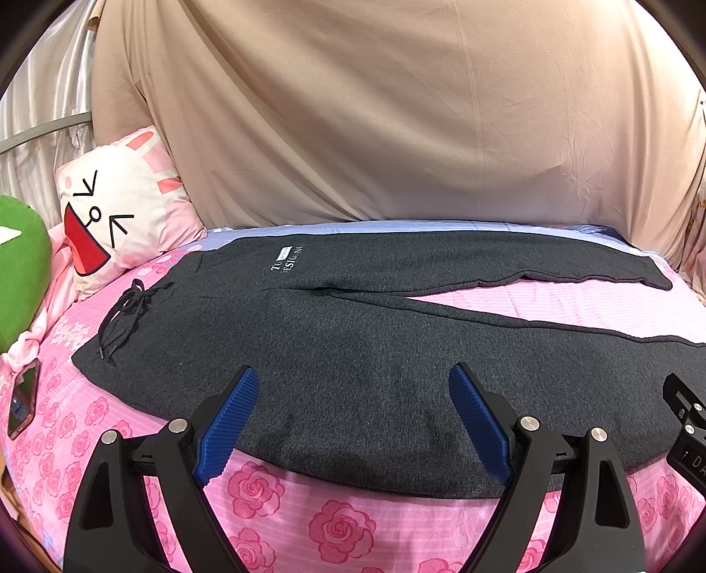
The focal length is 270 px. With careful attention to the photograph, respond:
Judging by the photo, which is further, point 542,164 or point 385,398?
point 542,164

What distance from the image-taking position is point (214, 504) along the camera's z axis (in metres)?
0.113

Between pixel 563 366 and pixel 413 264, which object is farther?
pixel 413 264

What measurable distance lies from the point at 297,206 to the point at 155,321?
1.158ft

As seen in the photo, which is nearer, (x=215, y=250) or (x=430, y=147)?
(x=430, y=147)

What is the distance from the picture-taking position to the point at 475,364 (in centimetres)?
19.7

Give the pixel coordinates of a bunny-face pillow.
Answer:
(119,212)

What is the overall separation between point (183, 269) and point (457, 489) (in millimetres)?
444

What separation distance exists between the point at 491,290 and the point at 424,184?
228 millimetres

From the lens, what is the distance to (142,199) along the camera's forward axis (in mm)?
426

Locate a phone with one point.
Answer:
(22, 406)

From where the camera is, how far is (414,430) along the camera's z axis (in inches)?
6.11

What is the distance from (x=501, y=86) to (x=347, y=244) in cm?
35.3

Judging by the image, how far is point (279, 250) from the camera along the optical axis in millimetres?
413

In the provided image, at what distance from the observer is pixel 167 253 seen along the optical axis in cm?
50.6

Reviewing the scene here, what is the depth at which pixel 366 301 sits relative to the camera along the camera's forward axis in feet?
0.922

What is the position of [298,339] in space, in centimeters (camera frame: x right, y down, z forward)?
(-4.9, 3.8, 23.5)

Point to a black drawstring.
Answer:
[126,311]

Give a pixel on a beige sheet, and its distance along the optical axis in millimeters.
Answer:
[375, 110], 339 millimeters

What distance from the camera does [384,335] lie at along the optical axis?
0.236 meters

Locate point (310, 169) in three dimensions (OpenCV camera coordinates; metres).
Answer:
(-0.079, -0.229, 0.454)

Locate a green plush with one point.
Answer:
(22, 265)
